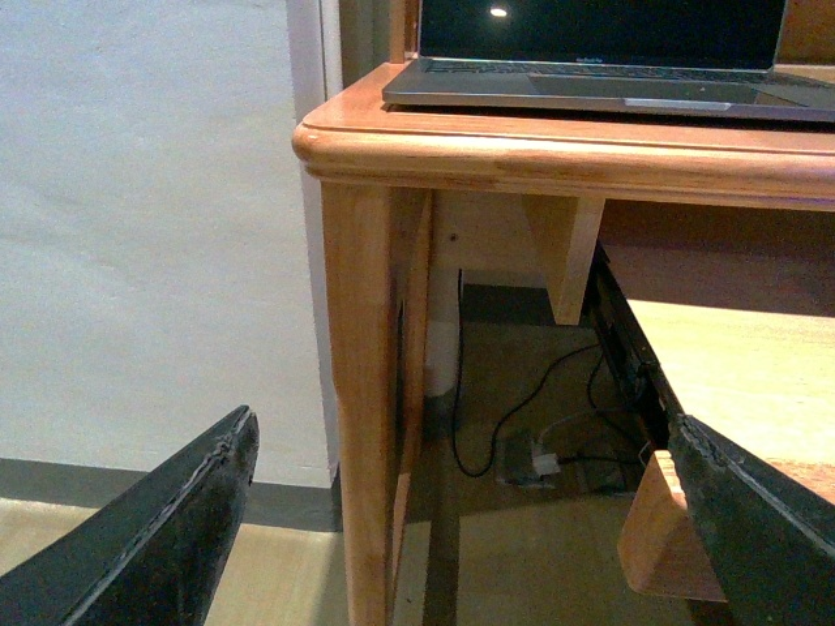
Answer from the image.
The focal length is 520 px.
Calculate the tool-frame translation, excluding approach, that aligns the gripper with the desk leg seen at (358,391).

left: 4.7 cm, down: 14.3 cm

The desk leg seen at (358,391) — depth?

34.4 cm

